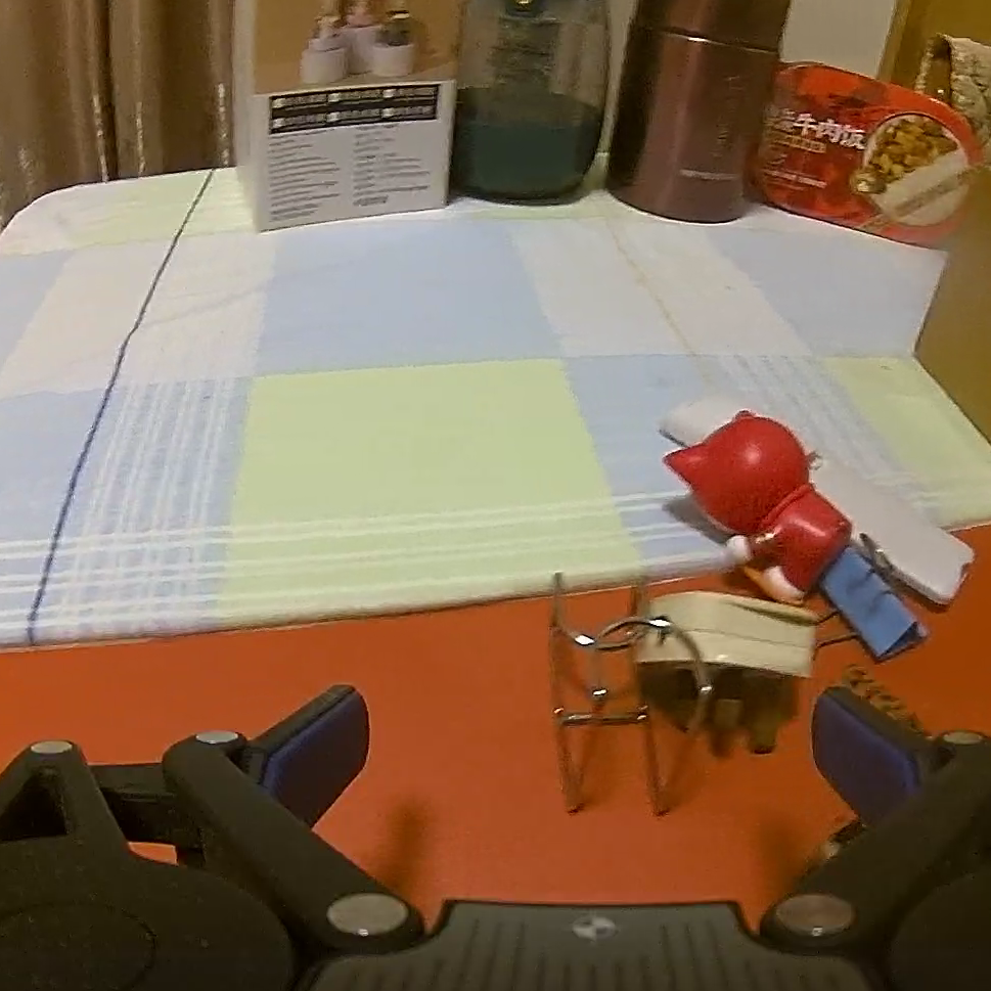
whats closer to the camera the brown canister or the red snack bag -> the brown canister
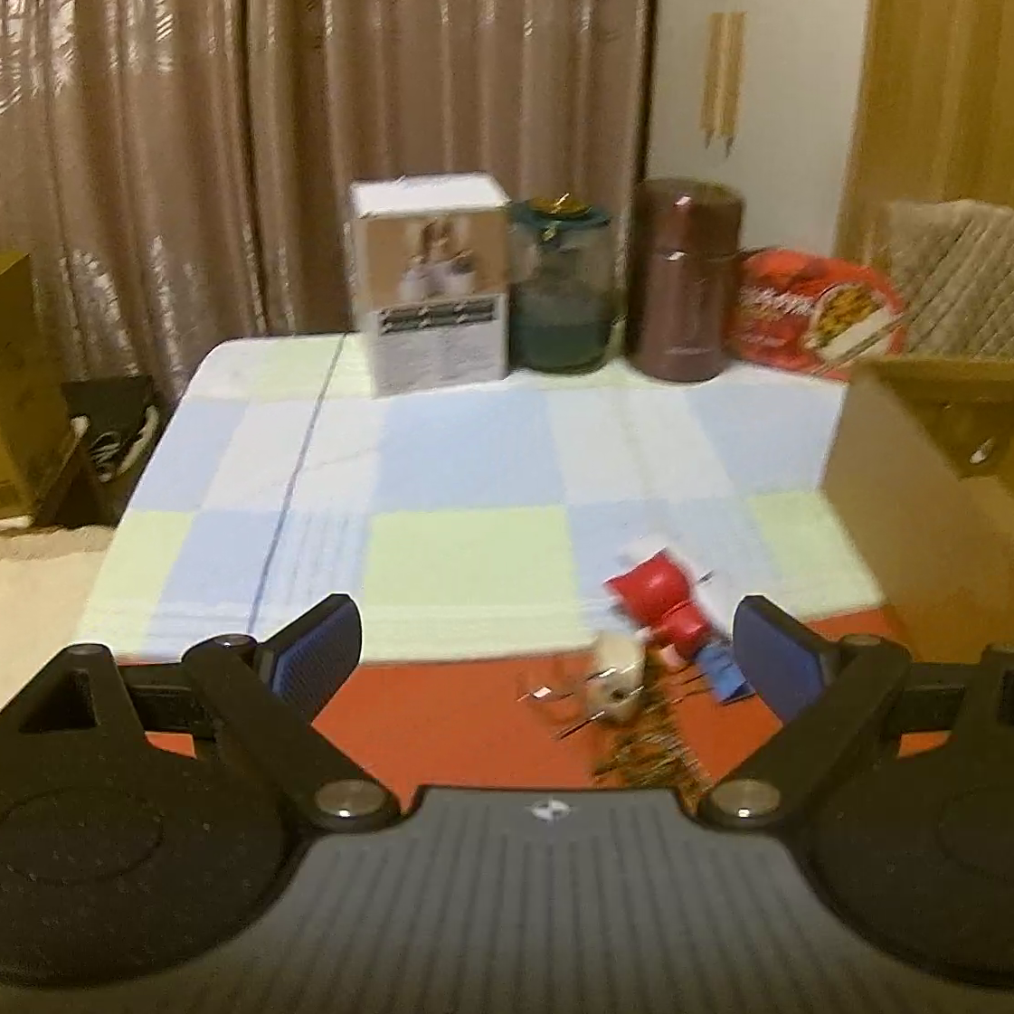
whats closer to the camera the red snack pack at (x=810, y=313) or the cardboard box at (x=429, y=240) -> the cardboard box
